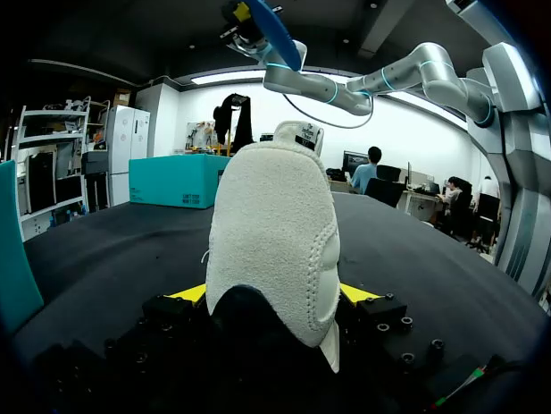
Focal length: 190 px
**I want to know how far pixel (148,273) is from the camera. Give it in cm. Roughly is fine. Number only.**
17

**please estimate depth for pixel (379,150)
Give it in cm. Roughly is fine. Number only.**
203

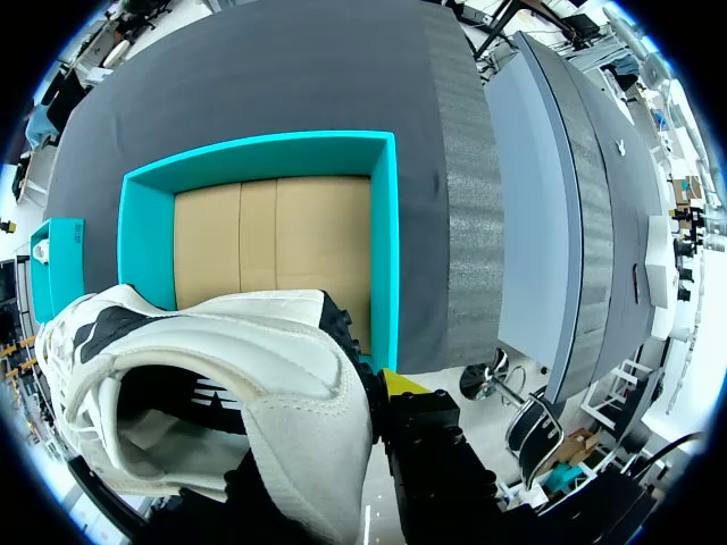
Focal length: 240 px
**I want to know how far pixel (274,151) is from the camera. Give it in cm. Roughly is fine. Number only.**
24

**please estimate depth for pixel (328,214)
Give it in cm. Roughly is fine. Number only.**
35

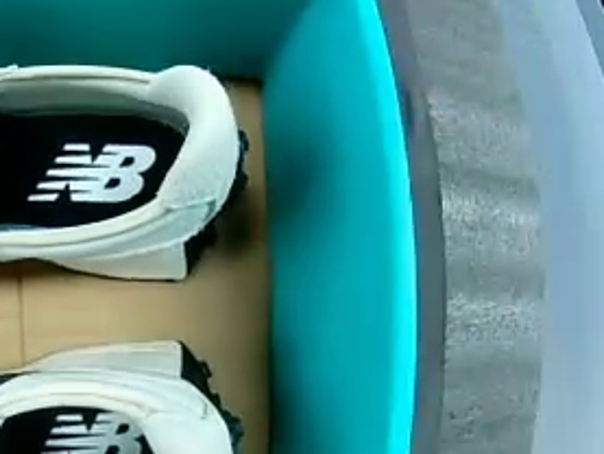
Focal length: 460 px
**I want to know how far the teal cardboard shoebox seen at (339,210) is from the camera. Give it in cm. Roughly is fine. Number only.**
19

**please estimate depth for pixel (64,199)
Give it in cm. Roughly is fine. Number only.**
19

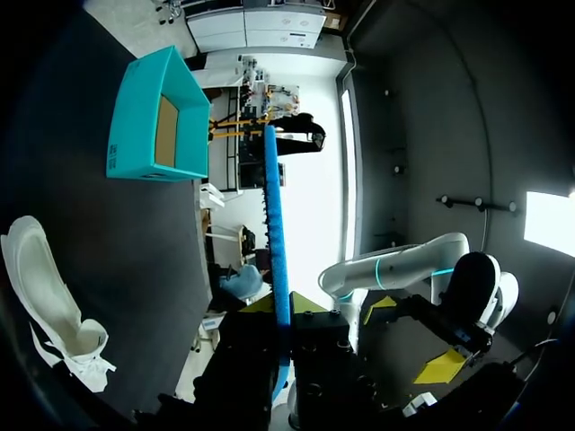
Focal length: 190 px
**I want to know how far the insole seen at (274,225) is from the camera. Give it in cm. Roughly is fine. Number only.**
9

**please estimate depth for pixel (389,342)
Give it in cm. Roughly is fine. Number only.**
275

